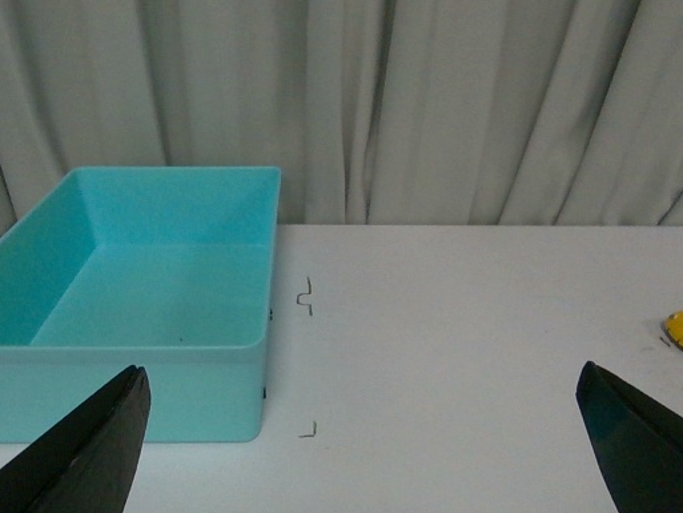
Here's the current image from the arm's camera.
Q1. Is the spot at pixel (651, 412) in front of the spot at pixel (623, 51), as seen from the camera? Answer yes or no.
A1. Yes.

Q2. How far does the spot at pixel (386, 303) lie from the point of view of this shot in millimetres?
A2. Approximately 564 mm.

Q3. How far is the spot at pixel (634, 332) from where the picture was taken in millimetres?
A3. Approximately 544 mm.

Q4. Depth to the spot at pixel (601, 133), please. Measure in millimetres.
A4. Approximately 625 mm.

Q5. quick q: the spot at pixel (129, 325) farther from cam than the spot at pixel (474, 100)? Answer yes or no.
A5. No.

